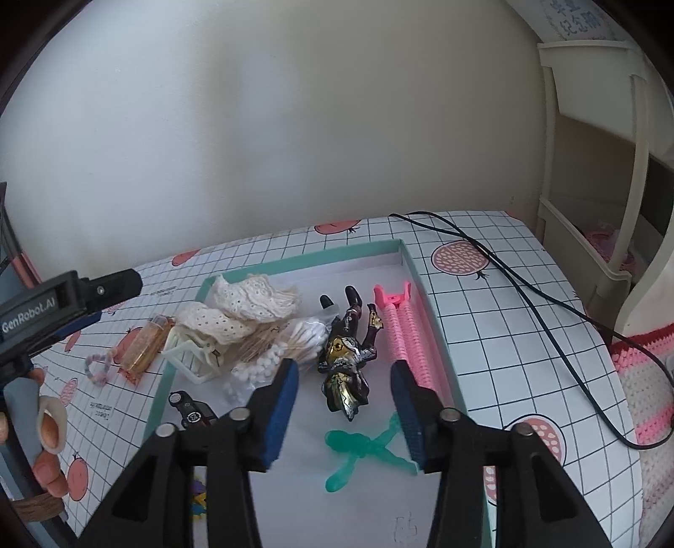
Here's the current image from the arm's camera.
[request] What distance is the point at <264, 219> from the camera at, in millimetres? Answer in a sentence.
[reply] In camera coordinates, the point at <264, 219> has a depth of 440 mm.
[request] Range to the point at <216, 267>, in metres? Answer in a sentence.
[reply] Looking through the camera, the point at <216, 267> is about 0.357 m away.
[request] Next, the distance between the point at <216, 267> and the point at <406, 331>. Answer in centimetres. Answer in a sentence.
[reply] A straight line from the point at <216, 267> to the point at <406, 331> would be 30.1 cm long.
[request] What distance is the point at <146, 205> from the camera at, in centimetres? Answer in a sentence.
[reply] The z-distance from the camera to the point at <146, 205> is 42.3 cm.
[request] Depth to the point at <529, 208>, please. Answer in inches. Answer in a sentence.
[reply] From the viewpoint of this photo, the point at <529, 208> is 13.9 in away.
